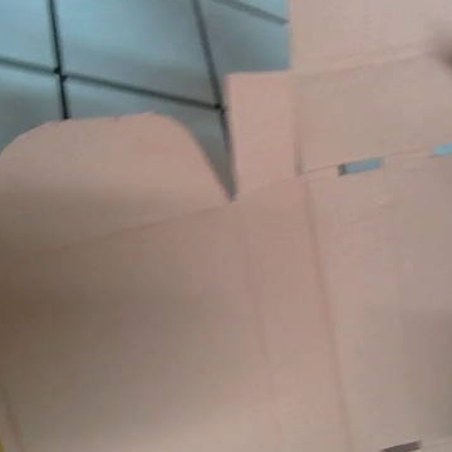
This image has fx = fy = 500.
Q1. In which direction and by how much should the end effector translate sideways to align with the box at pixel (x=217, y=339)?
A1. 1.1 centimetres left

